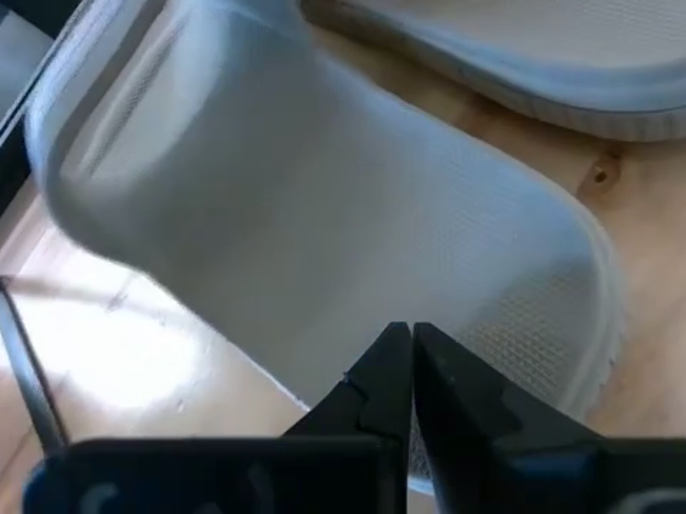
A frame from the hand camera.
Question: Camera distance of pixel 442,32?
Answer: 146 millimeters.

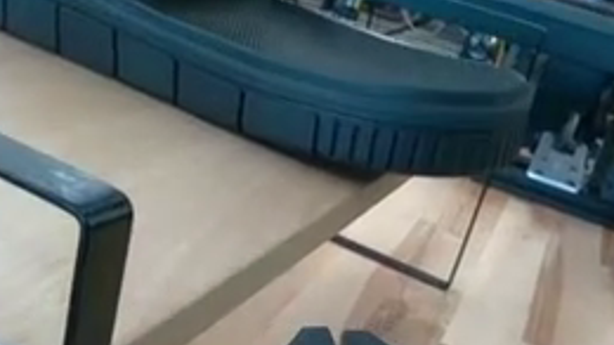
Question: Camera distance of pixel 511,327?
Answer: 458 millimeters.

